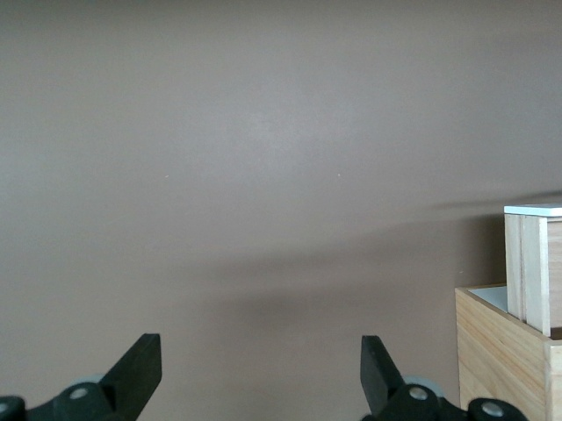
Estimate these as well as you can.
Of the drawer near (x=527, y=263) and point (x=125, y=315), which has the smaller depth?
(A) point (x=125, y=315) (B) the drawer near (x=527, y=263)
B
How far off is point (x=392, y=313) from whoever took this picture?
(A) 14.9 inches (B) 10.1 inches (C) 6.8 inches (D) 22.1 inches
D
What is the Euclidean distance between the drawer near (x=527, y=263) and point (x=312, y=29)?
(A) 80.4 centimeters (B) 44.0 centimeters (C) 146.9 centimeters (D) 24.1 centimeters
B
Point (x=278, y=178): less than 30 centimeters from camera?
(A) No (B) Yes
A
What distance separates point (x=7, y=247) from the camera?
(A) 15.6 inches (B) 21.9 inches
B
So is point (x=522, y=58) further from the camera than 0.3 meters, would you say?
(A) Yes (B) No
A
